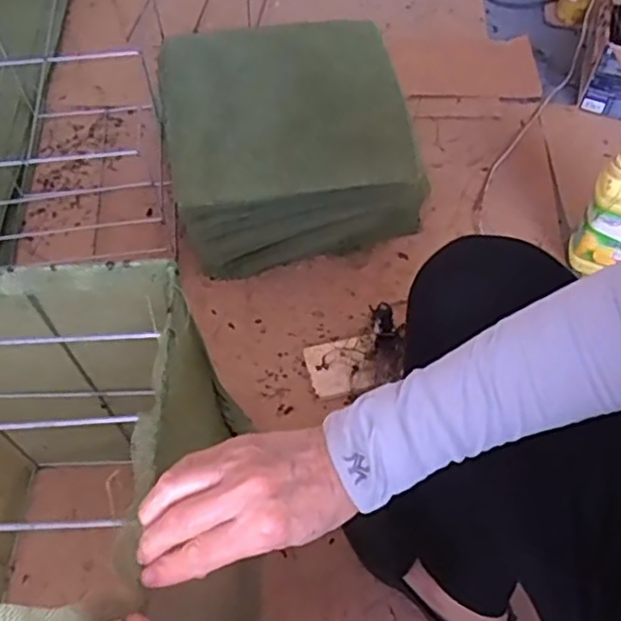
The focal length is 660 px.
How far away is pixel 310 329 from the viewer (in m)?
0.963

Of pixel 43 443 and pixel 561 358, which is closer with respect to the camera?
pixel 561 358

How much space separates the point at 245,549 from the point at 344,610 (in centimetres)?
44.8

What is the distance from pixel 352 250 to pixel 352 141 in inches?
8.05

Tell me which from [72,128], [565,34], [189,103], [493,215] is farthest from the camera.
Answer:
[565,34]

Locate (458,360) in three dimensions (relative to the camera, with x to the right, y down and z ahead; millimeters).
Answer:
(89, 30, 399)

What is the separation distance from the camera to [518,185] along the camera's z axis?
1110mm

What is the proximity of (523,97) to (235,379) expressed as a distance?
0.762m

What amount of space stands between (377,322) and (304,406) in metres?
0.151

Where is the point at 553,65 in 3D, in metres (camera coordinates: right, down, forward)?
(0.476, -0.479, 1.283)

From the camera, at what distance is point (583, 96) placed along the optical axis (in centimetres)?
118.4

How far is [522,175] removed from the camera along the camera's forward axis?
1124 millimetres

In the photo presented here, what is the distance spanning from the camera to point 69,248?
41.23 inches

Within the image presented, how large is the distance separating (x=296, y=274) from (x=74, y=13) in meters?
0.830

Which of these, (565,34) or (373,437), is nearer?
(373,437)

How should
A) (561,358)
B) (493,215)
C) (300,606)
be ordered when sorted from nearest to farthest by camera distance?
(561,358), (300,606), (493,215)

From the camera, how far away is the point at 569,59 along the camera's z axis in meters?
1.297

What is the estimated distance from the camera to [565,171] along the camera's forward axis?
1.127 metres

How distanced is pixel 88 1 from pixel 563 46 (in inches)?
38.49

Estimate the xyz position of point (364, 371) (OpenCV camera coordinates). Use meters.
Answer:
(0.074, 0.084, 0.903)

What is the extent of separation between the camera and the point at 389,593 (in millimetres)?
768

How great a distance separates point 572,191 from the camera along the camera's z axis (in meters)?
1.106

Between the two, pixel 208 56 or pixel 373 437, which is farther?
pixel 208 56
